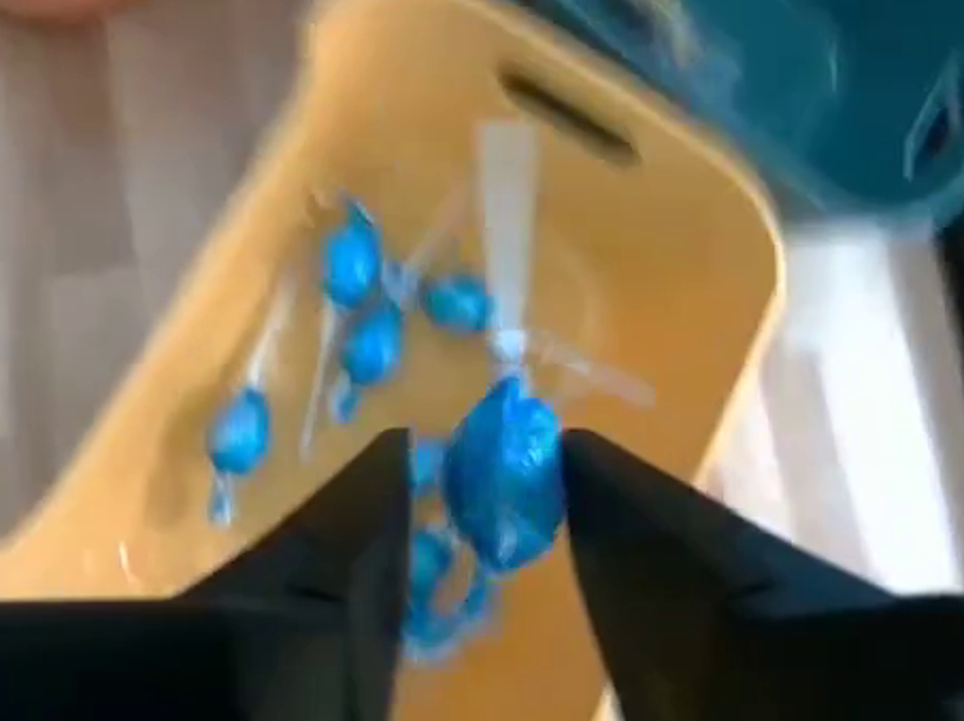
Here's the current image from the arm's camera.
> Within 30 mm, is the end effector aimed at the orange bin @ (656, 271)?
No
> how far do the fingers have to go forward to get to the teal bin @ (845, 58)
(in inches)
The axial distance from the jaws to the teal bin @ (845, 58) is 8.2 in.
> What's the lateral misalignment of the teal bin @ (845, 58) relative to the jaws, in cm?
To line the gripper up with the teal bin @ (845, 58), it needs to move 15.9 cm right.
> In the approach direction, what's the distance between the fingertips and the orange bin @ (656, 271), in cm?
The along-axis distance from the fingertips to the orange bin @ (656, 271) works out to 12.7 cm.
